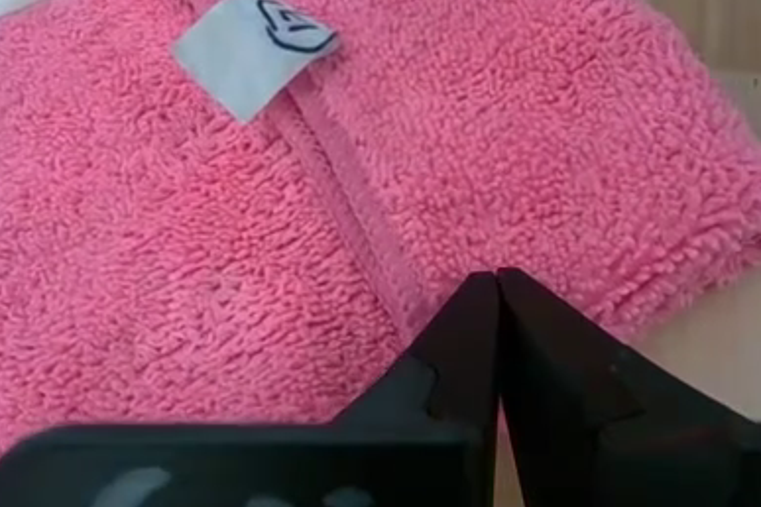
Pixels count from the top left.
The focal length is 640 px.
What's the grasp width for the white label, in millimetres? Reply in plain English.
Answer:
Looks like 27 mm.
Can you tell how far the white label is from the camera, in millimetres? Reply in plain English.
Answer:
Somewhere near 140 mm.
